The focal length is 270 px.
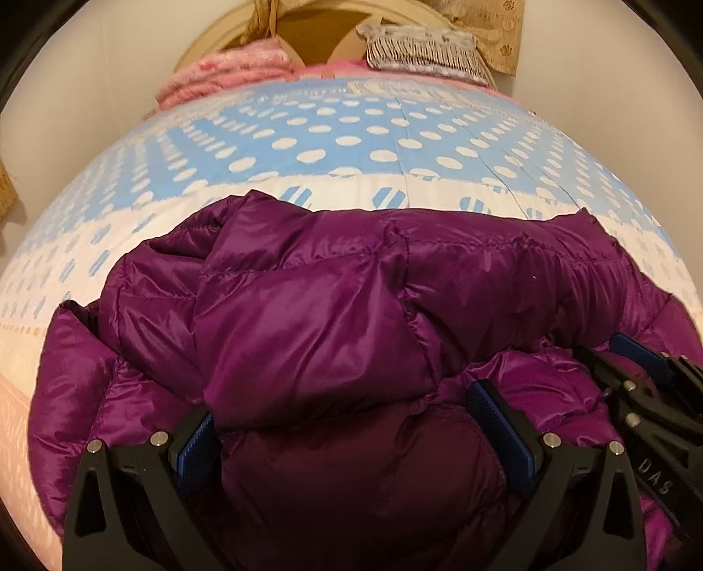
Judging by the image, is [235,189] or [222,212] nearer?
[222,212]

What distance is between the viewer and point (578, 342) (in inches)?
4.18

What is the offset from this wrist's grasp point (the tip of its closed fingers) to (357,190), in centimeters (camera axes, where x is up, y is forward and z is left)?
(12.5, 7.3, -0.3)

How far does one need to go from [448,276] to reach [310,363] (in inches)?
1.91

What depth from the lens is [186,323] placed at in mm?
92

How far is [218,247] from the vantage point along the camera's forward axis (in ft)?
0.289

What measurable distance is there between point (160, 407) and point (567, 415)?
16.8 cm

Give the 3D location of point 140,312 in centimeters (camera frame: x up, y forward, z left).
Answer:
(-0.4, 9.4, 9.5)

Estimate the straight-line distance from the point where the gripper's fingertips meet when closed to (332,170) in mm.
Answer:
184

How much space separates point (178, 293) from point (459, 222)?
120 mm

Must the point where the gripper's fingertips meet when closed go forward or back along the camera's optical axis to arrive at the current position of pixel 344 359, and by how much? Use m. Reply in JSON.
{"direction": "back", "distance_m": 0.062}

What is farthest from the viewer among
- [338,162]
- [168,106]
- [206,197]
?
[168,106]

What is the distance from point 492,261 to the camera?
83 mm

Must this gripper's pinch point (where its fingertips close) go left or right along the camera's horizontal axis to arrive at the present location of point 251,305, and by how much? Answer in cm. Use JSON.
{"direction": "left", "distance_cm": 3.0}

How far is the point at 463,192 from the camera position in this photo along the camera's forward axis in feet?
0.695

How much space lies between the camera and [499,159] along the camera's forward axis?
0.889ft

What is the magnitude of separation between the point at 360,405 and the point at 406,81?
3.007 ft

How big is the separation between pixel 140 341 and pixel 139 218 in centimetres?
18.6

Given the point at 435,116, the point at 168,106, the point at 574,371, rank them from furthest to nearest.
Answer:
the point at 168,106 → the point at 435,116 → the point at 574,371

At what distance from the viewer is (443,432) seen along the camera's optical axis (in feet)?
0.240

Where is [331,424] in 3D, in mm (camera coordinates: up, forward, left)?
(-34, 72, 6)

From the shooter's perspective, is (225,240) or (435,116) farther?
(435,116)

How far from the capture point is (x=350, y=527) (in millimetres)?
55

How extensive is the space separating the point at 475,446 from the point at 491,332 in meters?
0.045

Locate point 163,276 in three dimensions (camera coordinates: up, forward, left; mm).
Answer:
(13, 105, 90)

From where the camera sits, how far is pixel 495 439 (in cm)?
7.4

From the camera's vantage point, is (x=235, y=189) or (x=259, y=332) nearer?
(x=259, y=332)
